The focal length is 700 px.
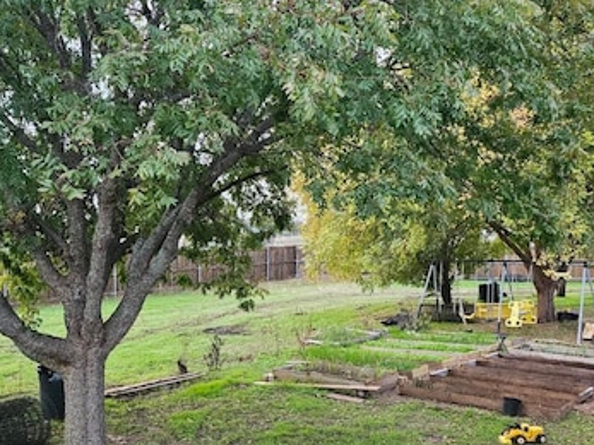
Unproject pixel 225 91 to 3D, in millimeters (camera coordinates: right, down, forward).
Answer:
(-445, -801, 4408)

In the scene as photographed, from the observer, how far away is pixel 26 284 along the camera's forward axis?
7.60m

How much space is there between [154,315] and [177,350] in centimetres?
535

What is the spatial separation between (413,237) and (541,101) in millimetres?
8580

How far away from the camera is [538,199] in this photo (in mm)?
5842

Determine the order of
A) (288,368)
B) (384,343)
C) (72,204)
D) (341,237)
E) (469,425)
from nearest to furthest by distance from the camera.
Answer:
(72,204)
(469,425)
(288,368)
(384,343)
(341,237)

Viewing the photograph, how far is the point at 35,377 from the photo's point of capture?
1015 cm

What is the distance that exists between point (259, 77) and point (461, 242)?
11.5 metres

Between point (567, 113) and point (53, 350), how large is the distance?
493cm

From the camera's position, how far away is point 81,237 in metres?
5.92

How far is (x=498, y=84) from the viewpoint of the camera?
568 cm

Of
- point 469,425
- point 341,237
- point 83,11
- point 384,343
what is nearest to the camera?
point 83,11

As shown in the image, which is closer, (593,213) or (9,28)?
(9,28)

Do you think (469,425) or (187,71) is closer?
(187,71)

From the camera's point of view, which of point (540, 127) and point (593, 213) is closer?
point (540, 127)

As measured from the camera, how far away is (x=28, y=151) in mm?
5393

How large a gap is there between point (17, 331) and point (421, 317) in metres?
10.5

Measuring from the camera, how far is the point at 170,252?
5.87 metres

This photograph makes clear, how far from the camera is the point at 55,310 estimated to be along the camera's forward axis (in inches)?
695

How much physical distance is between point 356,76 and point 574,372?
6.46 metres

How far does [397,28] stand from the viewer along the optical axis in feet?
15.9

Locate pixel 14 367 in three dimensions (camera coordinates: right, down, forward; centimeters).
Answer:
(-445, 228, 1082)

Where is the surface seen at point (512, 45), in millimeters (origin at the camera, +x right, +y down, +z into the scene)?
(1543, -1256, 5124)
